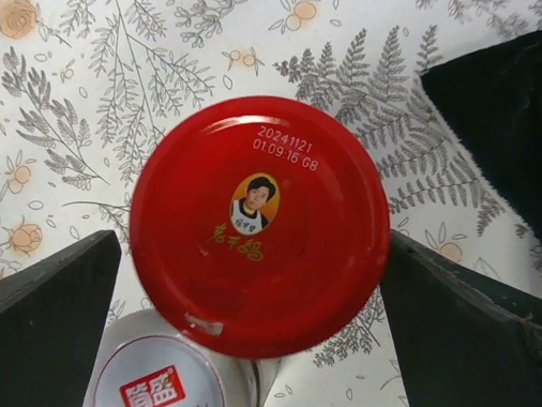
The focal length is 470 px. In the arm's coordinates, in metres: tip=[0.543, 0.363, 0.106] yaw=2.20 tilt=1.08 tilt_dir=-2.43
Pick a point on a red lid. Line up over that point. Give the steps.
Red lid: pixel (260, 211)
Spot straight below the gripper: (245, 238)
Error right in the picture ≈ 0.010 m
Error up in the picture ≈ 0.004 m
Picture right, in the arm's axes = (cos(yaw), sin(yaw)) = (cos(2.20), sin(2.20)) = (-0.589, 0.808)
Picture up, in the arm's axes = (-sin(yaw), cos(yaw)) = (-0.808, -0.589)
Move = error right × picture right + error up × picture up = 0.010 × (-0.589, 0.808) + 0.004 × (-0.808, -0.589) = (-0.009, 0.006) m
Target = tip + move = (0.543, 0.363) + (-0.009, 0.006) = (0.534, 0.369) m
Length of the move = √((-0.009)² + 0.006²) = 0.011 m
Already lined up (within 0.02 m)? 0.011 < 0.02, so yes
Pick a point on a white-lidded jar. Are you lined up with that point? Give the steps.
White-lidded jar: pixel (171, 388)
Spot straight below the gripper: (245, 238)
Error right in the picture ≈ -0.024 m
Error up in the picture ≈ -0.047 m
Picture right, in the arm's axes = (cos(yaw), sin(yaw)) = (cos(2.20), sin(2.20)) = (-0.589, 0.808)
Picture up, in the arm's axes = (-sin(yaw), cos(yaw)) = (-0.808, -0.589)
Move = error right × picture right + error up × picture up = -0.024 × (-0.589, 0.808) + (-0.047) × (-0.808, -0.589) = (0.052, 0.008) m
Target = tip + move = (0.543, 0.363) + (0.052, 0.008) = (0.595, 0.371) m
Length of the move = √(0.052² + 0.008²) = 0.053 m
Lined up (within 0.02 m)? 0.053 ≥ 0.02, so no
